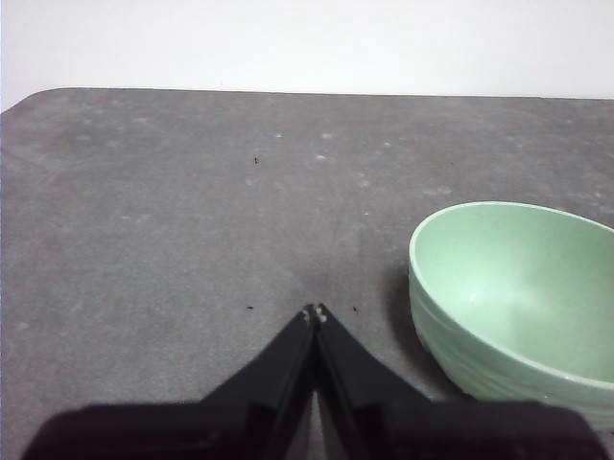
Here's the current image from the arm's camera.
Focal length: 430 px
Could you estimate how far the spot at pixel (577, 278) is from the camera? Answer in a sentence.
The camera is 28.6 centimetres from the spot at pixel (577, 278).
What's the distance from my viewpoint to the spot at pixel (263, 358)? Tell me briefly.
Maybe 9.6 centimetres.
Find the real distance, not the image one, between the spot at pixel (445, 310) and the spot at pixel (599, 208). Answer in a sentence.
I'd say 34.4 centimetres.
